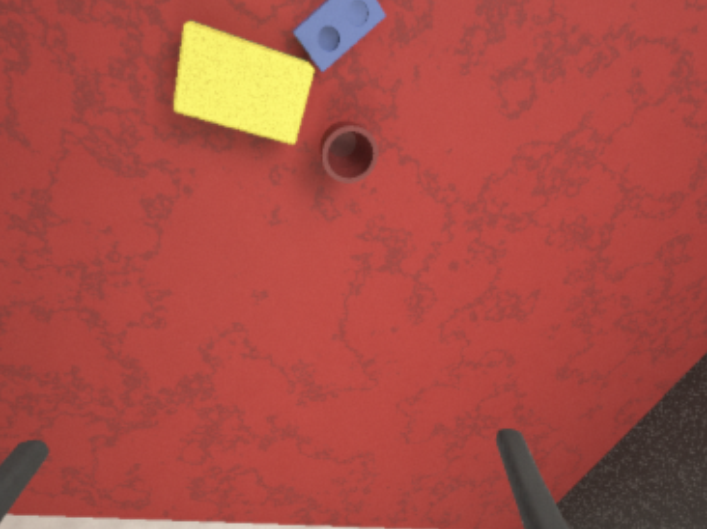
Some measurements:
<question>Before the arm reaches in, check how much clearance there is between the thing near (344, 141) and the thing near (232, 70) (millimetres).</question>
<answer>20</answer>
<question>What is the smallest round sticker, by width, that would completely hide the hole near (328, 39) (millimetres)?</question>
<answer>17</answer>
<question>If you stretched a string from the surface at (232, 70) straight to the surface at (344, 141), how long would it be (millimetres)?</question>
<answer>109</answer>
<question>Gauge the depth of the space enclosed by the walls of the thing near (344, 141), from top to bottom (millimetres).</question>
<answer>35</answer>
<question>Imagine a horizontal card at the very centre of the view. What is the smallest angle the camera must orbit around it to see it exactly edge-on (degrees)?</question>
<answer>57</answer>
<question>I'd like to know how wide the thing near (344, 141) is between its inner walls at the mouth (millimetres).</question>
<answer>37</answer>
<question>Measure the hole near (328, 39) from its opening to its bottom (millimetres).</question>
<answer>8</answer>
